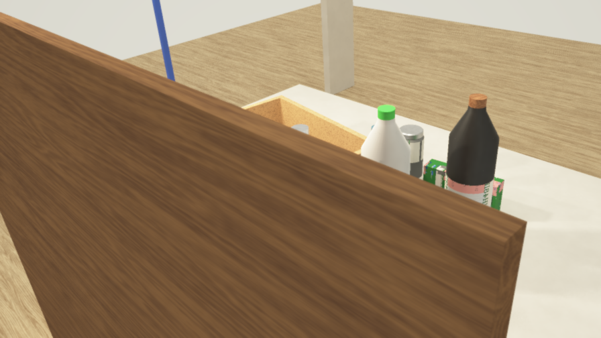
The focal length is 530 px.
Operator: Please estimate how far point x=190, y=184 lies from point x=494, y=206.
A: 33.1 inches
B: 70.5 inches
Robot: A
Operator: Where along the depth axis is point x=424, y=176, counting from the camera?
A: 23.6 inches
B: 47.0 inches
Robot: B
Operator: Next, the distance between point x=472, y=97 and point x=424, y=176.
A: 7.3 inches
B: 12.0 inches
Robot: B
Operator: Who's closer to the camera, point x=190, y=184 or point x=472, y=97?
A: point x=190, y=184
B: point x=472, y=97
Robot: A
Operator: dist point x=271, y=251 to point x=294, y=115?
A: 62.4 inches
B: 23.5 inches
C: 38.3 inches
D: 14.4 inches
Robot: C
